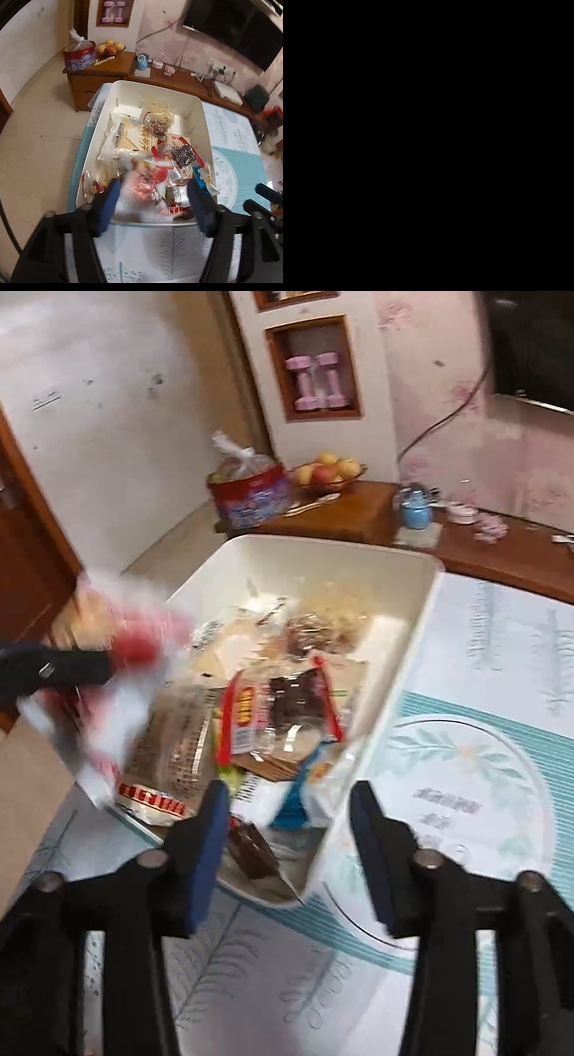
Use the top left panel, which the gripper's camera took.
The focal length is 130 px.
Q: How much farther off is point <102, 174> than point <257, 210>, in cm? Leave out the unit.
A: 16.6
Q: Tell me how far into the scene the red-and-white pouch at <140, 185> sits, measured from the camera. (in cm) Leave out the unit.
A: 17.5
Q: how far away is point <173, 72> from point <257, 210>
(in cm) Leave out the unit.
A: 121.5
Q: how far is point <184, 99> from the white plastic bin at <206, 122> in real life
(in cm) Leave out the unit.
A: 9.8
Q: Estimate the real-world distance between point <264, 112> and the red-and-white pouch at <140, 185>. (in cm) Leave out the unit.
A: 207.2
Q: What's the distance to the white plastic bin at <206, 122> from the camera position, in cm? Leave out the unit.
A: 29.7
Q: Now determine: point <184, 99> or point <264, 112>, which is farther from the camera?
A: point <264, 112>
